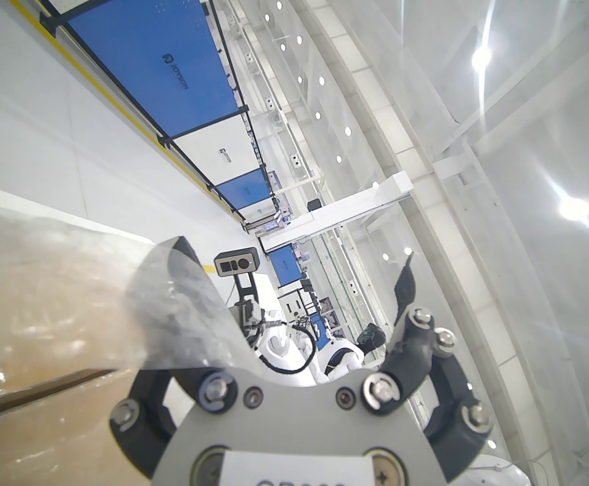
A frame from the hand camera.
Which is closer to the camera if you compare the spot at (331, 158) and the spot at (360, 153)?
The spot at (360, 153)
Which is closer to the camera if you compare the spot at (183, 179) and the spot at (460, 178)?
The spot at (183, 179)
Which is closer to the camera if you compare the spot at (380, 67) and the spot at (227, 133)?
The spot at (227, 133)
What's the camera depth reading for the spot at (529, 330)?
Around 4.0 metres
